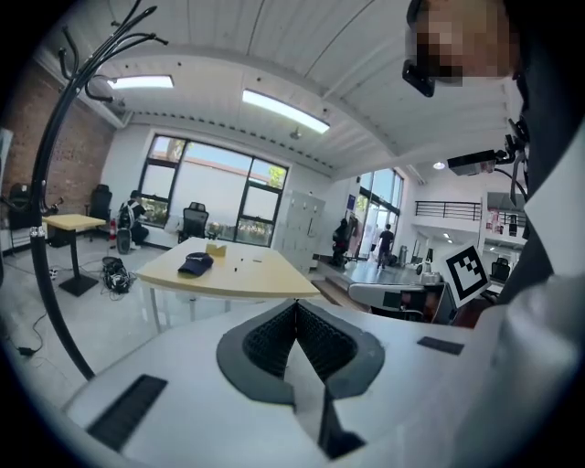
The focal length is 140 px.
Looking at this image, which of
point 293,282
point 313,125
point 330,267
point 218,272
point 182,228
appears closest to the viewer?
point 218,272

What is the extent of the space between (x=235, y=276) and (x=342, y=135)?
271.2 cm

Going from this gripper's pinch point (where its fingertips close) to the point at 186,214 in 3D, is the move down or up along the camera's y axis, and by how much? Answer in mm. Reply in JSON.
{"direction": "up", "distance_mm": 393}

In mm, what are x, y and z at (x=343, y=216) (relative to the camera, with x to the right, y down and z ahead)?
(1489, -491, 4065)

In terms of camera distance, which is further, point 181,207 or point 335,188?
point 335,188

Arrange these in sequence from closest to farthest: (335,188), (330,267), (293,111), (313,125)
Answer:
(293,111) < (313,125) < (330,267) < (335,188)

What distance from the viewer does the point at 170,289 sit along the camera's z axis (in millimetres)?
491

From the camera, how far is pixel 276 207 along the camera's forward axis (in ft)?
11.624

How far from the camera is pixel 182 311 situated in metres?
1.073

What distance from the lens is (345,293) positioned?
90.57 inches

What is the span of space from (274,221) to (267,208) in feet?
1.251

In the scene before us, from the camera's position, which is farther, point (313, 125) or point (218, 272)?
point (313, 125)

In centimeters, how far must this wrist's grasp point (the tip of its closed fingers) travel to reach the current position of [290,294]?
68.2

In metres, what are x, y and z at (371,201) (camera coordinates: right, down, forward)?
(2.964, -1.181, 4.854)

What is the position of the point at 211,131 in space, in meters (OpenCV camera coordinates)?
(-1.761, -2.162, 2.310)

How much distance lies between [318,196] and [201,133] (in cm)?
321.4

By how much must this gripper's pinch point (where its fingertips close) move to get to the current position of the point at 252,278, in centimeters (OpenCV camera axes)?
(-25.7, 22.4, 68.0)

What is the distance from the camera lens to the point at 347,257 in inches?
156.38

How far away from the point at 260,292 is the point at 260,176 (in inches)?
125.52

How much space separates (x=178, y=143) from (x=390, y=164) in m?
4.566

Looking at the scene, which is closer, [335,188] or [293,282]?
[293,282]

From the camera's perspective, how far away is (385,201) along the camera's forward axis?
5.126 m

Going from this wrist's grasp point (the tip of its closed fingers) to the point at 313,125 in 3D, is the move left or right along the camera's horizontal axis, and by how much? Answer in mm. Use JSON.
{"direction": "right", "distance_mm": 247}

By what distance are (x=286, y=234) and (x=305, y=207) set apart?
725 millimetres

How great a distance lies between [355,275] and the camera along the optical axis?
3.127m

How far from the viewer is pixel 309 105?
158.4 centimetres

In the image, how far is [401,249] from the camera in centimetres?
583.4
